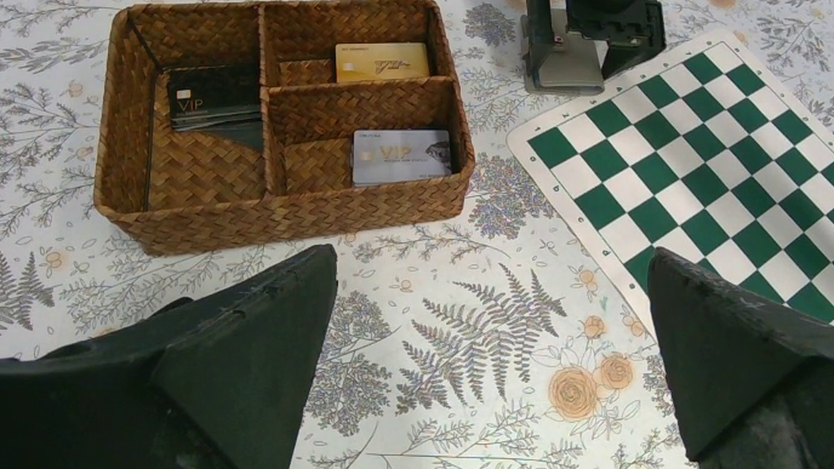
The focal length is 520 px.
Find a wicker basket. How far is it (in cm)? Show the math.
Position in the image: (199, 193)
Edge pixels: (278, 3), (285, 239)
Size in pixels = sqrt((285 - 278)^2 + (239 - 3)^2) = 236 px
Real size: about 20.4 cm
Depth = focal length * real size / size in pixels = 520 * 20.4 / 236 = 44.9 cm
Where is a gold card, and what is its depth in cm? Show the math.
Position in the image: (370, 62)
Edge pixels: (336, 63), (426, 61)
Size in pixels = sqrt((426 - 336)^2 + (63 - 61)^2) = 90 px
Real size: about 8.5 cm
Depth = focal length * real size / size in pixels = 520 * 8.5 / 90 = 49.1 cm
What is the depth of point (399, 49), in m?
0.503
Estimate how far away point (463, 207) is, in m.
0.468
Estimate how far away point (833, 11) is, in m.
0.685
